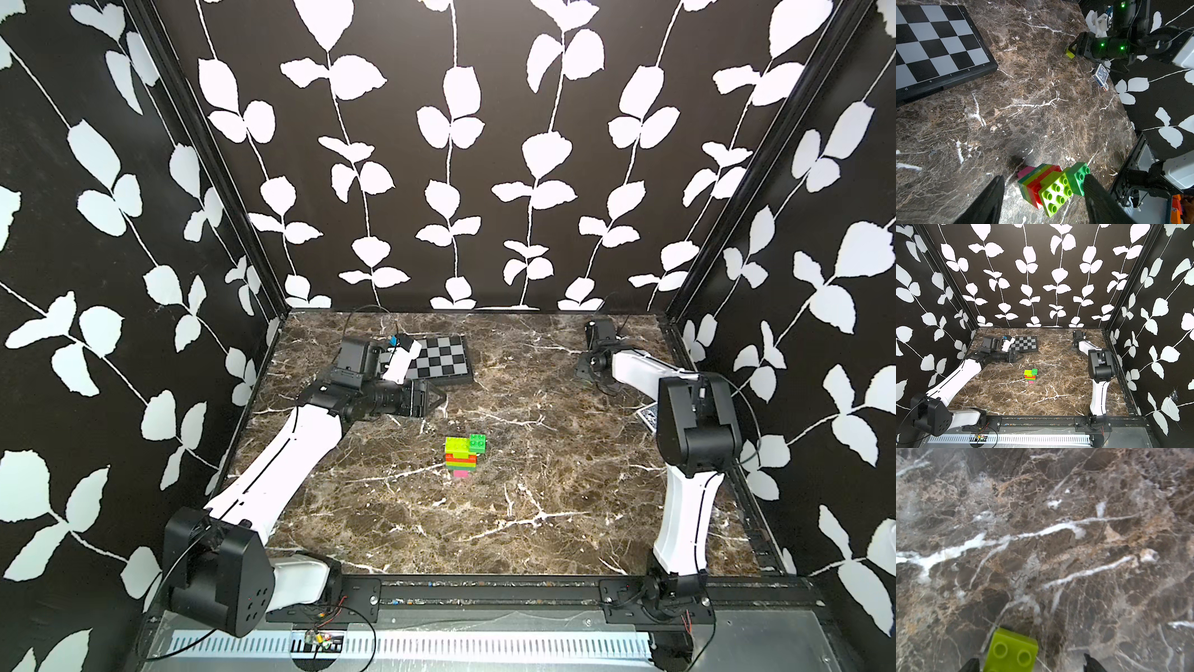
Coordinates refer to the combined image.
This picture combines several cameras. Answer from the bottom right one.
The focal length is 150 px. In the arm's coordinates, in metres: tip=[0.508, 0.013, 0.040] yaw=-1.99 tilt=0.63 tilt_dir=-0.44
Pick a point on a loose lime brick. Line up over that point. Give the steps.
Loose lime brick: at (1009, 669)
Going straight down, the gripper lands at: (1031, 662)
Gap right in the image ≈ -0.014 m
Gap up in the image ≈ -0.003 m
Image right, in the arm's axes = (cos(yaw), sin(yaw)) = (cos(-1.99), sin(-1.99)) = (-0.407, -0.913)
Image up, in the arm's axes = (-sin(yaw), cos(yaw)) = (0.913, -0.407)
Move = gap right * image right + gap up * image up = -0.014 * (-0.407, -0.913) + (-0.003) * (0.913, -0.407) = (0.003, 0.014) m
Goal = tip + move = (0.508, 0.013) + (0.003, 0.014) = (0.511, 0.027) m
Distance to move = sqrt(0.003^2 + 0.014^2) = 0.014 m
Lined up already (within 0.02 m)? 0.014 < 0.02, so yes
